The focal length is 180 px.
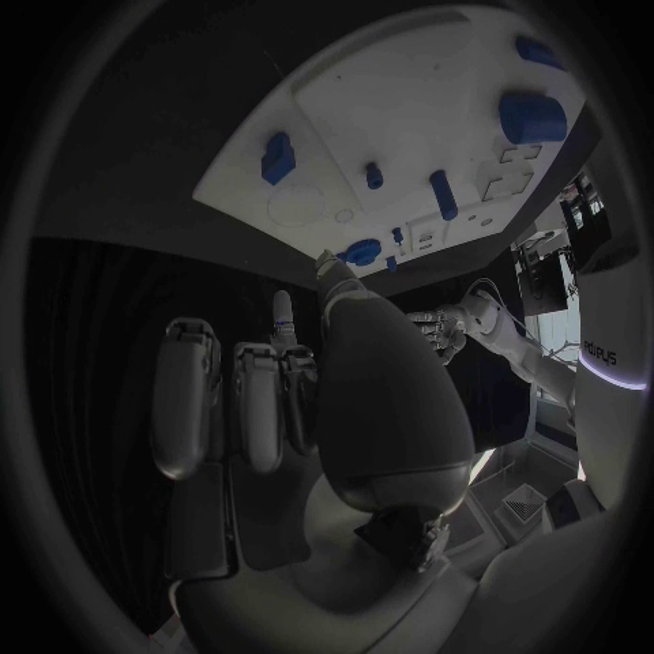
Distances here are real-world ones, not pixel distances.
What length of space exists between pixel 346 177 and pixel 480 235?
343mm

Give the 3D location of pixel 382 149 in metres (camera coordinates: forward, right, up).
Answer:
(0.108, 0.044, 0.106)

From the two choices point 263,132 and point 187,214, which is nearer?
point 263,132

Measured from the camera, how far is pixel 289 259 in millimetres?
294

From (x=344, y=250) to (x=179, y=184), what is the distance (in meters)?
0.239

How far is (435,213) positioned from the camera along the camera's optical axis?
21.4 cm

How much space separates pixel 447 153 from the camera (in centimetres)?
10.7

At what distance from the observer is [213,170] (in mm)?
109

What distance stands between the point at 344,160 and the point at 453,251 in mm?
400

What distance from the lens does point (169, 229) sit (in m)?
0.148

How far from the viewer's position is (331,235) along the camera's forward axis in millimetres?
239

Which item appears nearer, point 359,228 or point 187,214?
point 187,214

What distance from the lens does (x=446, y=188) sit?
0.413 ft

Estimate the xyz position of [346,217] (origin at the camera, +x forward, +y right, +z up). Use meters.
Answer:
(0.207, 0.029, 0.107)

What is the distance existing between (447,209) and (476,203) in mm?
141

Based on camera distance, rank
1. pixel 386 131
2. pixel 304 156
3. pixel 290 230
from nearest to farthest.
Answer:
pixel 386 131 < pixel 304 156 < pixel 290 230

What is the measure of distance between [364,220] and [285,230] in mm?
101

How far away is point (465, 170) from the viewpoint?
0.131 metres

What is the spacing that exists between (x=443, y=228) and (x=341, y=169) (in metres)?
0.233

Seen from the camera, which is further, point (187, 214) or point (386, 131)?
point (187, 214)

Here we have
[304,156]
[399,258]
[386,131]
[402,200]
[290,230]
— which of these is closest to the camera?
[386,131]

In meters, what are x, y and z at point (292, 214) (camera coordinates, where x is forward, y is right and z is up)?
(0.184, -0.034, 0.098)

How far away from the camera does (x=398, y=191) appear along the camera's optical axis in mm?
155
